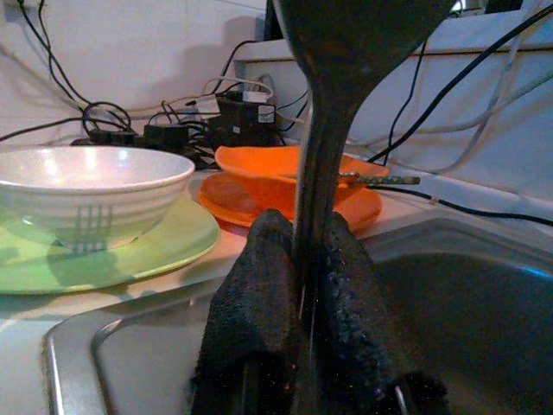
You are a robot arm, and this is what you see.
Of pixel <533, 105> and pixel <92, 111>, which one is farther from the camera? pixel <92, 111>
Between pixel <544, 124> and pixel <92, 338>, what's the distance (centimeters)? 44.3
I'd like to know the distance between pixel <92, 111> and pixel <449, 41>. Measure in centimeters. 63.6
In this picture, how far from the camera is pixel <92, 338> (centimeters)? 18.8
